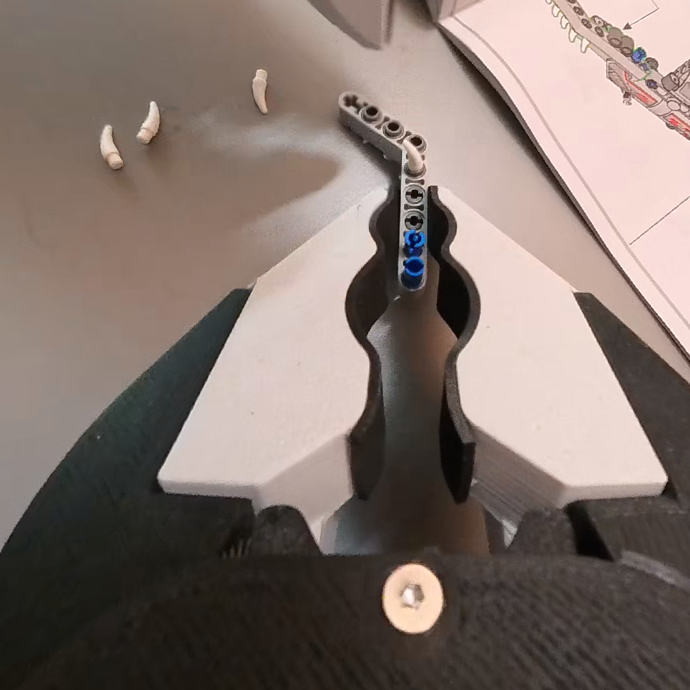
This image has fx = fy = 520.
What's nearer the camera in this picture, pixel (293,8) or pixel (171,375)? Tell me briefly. The closer one is pixel (171,375).
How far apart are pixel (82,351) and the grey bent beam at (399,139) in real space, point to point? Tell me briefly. Just about 99 mm.
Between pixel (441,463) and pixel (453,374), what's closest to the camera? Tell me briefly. Pixel (453,374), I think.
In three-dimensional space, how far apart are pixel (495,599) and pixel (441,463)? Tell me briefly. approx 89 mm
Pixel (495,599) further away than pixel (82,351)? No
